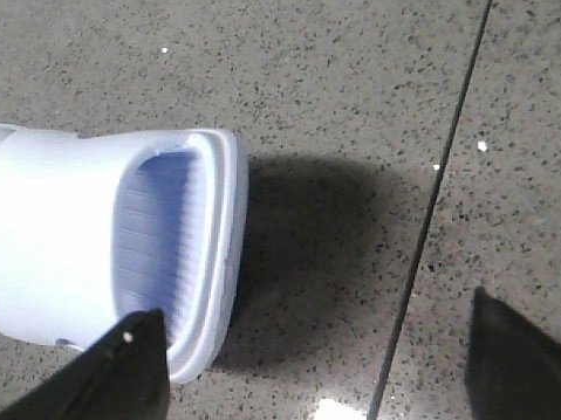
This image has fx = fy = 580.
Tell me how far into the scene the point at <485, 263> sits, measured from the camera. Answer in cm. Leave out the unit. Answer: 22.5
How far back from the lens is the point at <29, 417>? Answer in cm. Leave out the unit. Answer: 7.9
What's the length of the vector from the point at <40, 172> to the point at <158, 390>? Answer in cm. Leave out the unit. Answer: 15.2
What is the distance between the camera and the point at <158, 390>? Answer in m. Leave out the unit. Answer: 0.112
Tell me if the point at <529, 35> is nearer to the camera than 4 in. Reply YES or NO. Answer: NO.
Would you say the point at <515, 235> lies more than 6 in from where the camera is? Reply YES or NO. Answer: YES.
